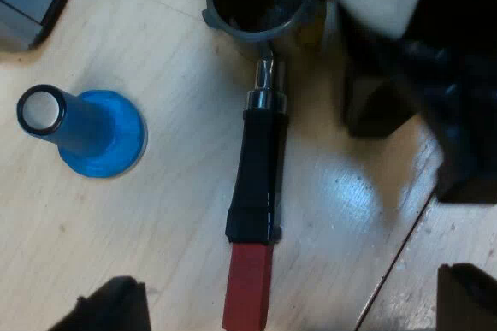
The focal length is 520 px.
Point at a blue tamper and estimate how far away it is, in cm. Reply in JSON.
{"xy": [94, 133], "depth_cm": 26.7}
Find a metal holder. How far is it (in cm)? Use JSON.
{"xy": [257, 144], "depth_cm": 27.5}
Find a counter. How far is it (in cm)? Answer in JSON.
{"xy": [170, 231], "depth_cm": 29.9}
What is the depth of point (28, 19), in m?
0.29
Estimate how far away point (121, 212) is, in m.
0.30
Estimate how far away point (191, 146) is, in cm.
30.1
